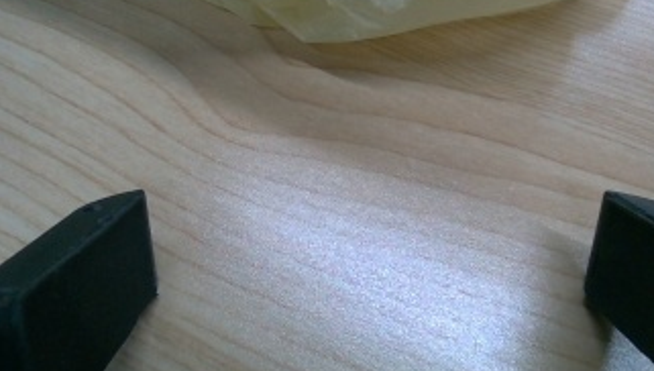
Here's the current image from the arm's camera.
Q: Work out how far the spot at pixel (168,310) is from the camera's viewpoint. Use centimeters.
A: 9.6 centimeters
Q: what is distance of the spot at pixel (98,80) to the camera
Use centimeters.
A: 12.3 centimeters
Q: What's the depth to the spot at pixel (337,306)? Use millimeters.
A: 96 millimeters
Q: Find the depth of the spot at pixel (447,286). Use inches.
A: 3.9 inches
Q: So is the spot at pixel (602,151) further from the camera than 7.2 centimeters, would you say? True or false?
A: true
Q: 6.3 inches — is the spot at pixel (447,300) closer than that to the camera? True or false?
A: true
